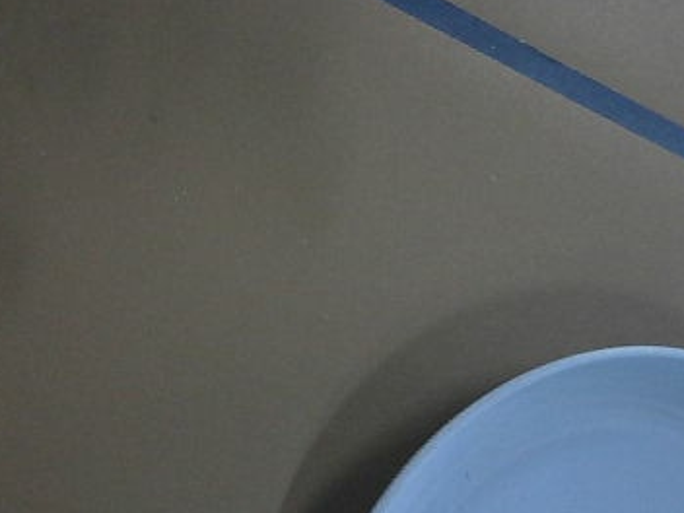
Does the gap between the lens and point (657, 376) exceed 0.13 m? Yes
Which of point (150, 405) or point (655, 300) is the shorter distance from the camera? Point (150, 405)
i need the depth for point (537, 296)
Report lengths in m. 0.29 m
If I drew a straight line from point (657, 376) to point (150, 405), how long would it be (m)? 0.15 m
